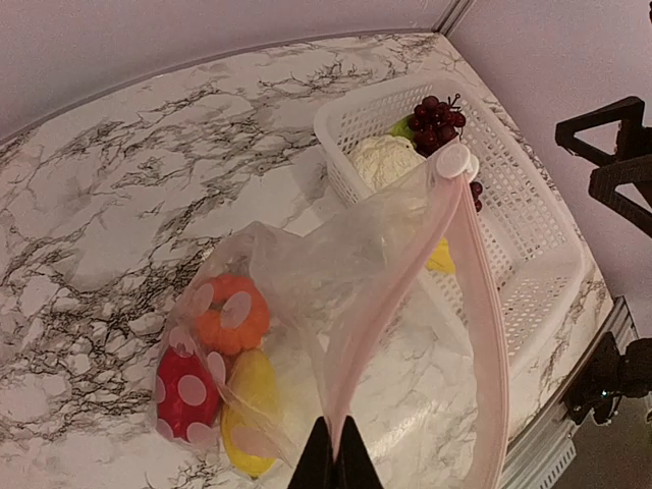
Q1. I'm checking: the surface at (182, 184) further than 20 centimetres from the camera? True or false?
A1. true

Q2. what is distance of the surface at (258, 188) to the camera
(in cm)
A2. 40.4 centimetres

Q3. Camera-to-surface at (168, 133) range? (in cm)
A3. 39.4 centimetres

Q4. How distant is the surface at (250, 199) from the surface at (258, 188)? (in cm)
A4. 1.7 centimetres

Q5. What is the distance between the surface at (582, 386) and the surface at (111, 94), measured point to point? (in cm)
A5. 86.4 centimetres

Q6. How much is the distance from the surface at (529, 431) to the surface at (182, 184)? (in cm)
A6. 57.9 centimetres

